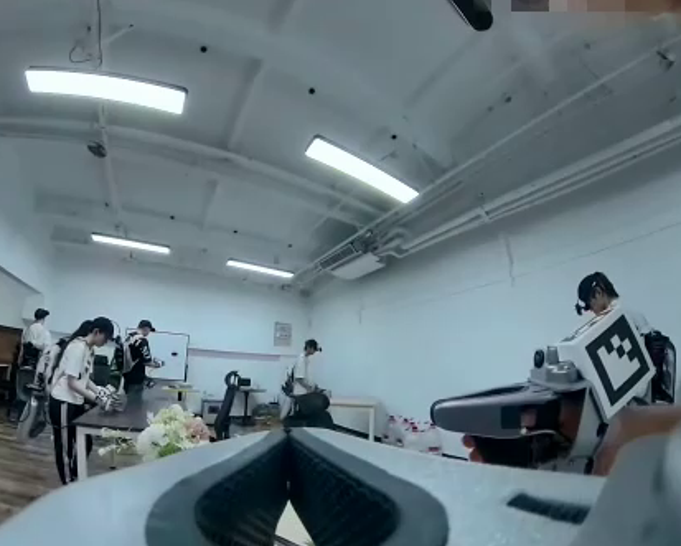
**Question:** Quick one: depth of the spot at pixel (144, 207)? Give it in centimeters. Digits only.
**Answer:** 315.7

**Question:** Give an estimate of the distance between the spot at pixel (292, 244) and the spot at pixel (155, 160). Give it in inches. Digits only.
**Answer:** 111.9

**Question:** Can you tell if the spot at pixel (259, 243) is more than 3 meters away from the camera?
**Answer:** yes

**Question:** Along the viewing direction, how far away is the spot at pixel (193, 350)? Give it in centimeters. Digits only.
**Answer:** 418.8

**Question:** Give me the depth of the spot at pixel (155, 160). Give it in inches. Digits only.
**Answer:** 90.5

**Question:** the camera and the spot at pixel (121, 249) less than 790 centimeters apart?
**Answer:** yes

